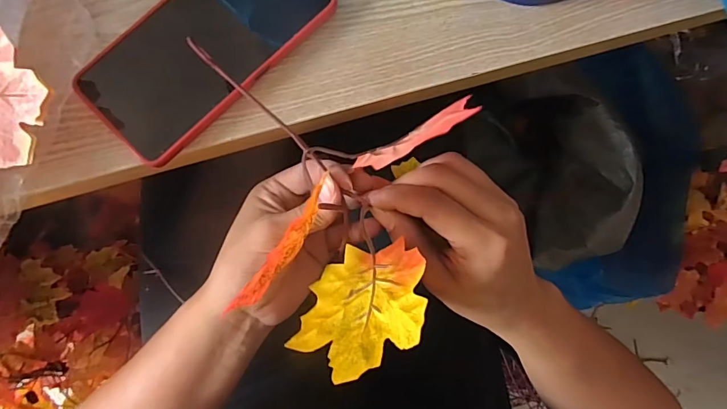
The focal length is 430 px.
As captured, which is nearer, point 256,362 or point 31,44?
point 31,44

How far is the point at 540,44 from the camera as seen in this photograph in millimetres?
312

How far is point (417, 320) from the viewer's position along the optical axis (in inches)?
8.38

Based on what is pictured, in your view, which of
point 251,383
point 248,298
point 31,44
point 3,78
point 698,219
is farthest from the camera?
point 698,219

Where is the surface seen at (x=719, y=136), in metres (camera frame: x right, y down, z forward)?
(0.758, -0.144, 0.920)

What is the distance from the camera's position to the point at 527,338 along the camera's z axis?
28.6cm

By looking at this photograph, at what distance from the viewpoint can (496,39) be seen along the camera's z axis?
308 millimetres

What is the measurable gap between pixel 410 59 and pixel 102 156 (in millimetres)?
216

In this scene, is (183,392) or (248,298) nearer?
(248,298)

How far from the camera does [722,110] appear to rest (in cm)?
90.4

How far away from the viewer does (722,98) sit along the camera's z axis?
2.914 ft

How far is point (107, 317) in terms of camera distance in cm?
75.5

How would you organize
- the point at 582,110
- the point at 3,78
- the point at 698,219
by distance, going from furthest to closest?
the point at 698,219 → the point at 582,110 → the point at 3,78

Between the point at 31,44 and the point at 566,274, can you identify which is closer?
the point at 31,44

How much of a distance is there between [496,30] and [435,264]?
17.4 centimetres

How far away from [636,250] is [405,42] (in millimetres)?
690

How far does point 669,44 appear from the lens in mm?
813

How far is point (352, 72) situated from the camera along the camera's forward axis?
29.8 cm

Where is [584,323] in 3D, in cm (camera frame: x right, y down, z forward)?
(16.4, 8.8, 32.0)

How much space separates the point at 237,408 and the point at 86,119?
0.314 metres

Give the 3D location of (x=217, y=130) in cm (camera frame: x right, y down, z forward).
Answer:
(-9.8, -5.0, 28.9)

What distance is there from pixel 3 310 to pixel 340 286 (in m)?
0.572

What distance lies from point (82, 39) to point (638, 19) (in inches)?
15.32
